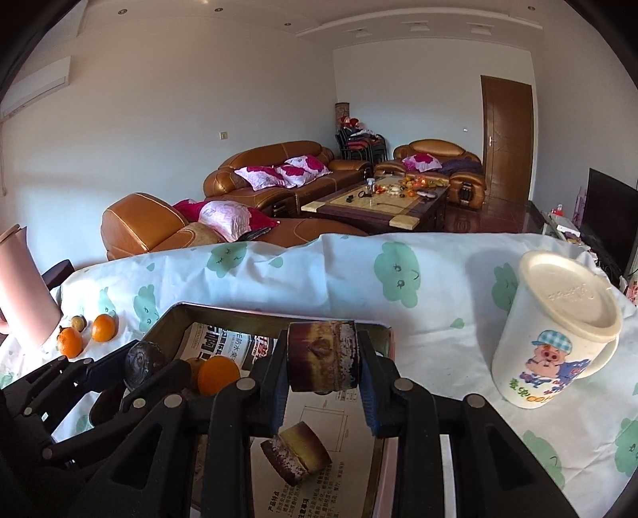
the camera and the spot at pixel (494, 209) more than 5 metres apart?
No.
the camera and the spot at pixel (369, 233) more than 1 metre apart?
Yes.
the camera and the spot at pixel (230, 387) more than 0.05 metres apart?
Yes.
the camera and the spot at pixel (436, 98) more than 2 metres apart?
Yes.
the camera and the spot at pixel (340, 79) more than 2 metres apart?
Yes.
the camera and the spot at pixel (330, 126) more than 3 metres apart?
Yes.
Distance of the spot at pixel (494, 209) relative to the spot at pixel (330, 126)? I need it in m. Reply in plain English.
Looks like 3.02 metres.
